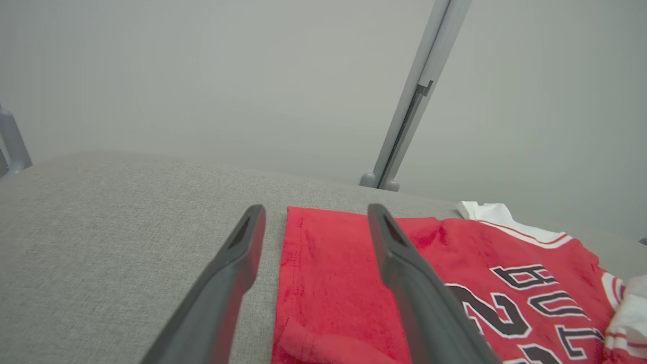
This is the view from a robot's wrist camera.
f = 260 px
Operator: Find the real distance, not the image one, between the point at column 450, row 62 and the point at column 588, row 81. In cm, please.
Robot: The distance of the point at column 450, row 62 from the point at column 588, row 81 is about 34.9 centimeters.
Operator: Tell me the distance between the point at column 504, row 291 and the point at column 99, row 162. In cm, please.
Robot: Between the point at column 504, row 291 and the point at column 99, row 162, the distance is 49.3 centimeters.
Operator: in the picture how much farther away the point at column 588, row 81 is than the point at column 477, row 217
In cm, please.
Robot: The distance from the camera to the point at column 588, row 81 exceeds that to the point at column 477, row 217 by 22.2 centimeters.
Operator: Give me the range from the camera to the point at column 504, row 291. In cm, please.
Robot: Relative to the camera, the point at column 504, row 291 sits at a depth of 23.8 centimeters.
